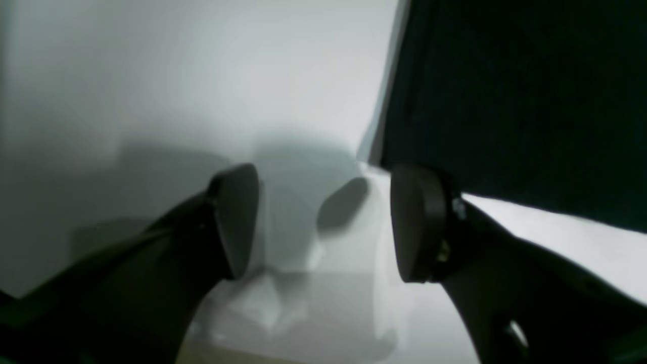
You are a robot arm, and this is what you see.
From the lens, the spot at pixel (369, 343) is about 14 centimetres away.
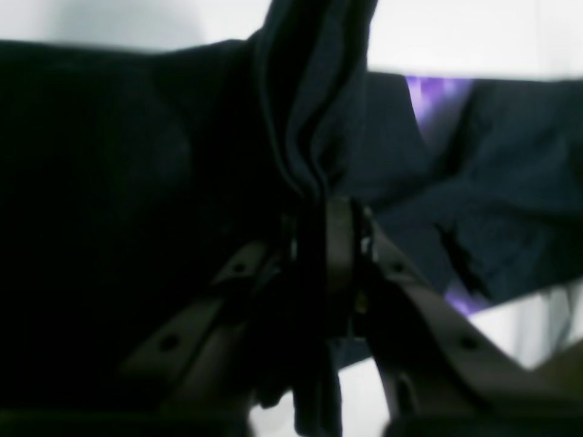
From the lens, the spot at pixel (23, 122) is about 11 centimetres away.
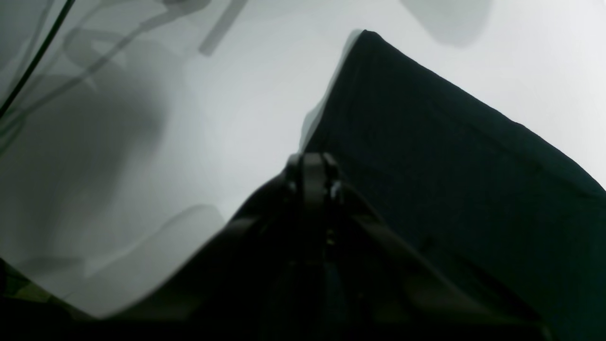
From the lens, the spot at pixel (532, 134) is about 29 centimetres away.
